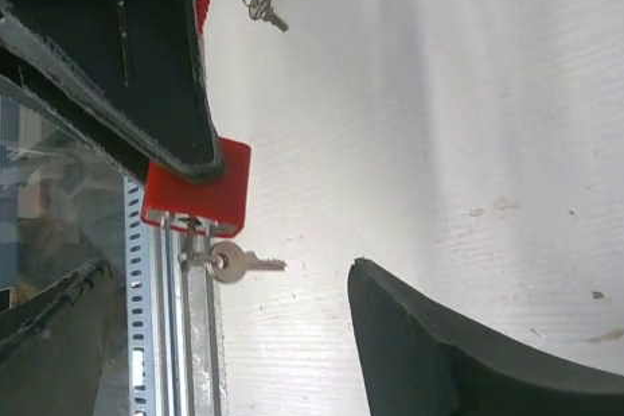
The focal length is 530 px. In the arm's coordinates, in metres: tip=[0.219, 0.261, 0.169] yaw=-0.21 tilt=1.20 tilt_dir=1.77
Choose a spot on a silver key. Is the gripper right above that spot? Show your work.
Silver key: at (230, 263)
Where the gripper would land: (460, 277)
Error right in the picture: about -0.017 m
Error up in the picture: about 0.004 m
Picture right, in the arm's axes = (cos(yaw), sin(yaw)) = (cos(-0.21), sin(-0.21)) = (0.978, -0.208)
Picture up, in the arm's axes = (-sin(yaw), cos(yaw)) = (0.208, 0.978)
Move = error right * picture right + error up * picture up = -0.017 * (0.978, -0.208) + 0.004 * (0.208, 0.978) = (-0.016, 0.007) m
Target = tip + move = (0.219, 0.261) + (-0.016, 0.007) = (0.203, 0.268) m
Length of the move = sqrt((-0.016)^2 + 0.007^2) = 0.017 m
Lined up (within 0.02 m)? 0.017 < 0.02, so yes
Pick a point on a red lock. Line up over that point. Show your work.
Red lock: at (215, 206)
Where the gripper would land: (460, 277)
Error right in the picture: about -0.015 m
Error up in the picture: about 0.021 m
Picture right, in the arm's axes = (cos(yaw), sin(yaw)) = (cos(-0.21), sin(-0.21)) = (0.978, -0.208)
Picture up, in the arm's axes = (-sin(yaw), cos(yaw)) = (0.208, 0.978)
Move = error right * picture right + error up * picture up = -0.015 * (0.978, -0.208) + 0.021 * (0.208, 0.978) = (-0.010, 0.024) m
Target = tip + move = (0.219, 0.261) + (-0.010, 0.024) = (0.209, 0.285) m
Length of the move = sqrt((-0.010)^2 + 0.024^2) = 0.026 m
Already lined up (within 0.02 m)? 0.026 >= 0.02, so no
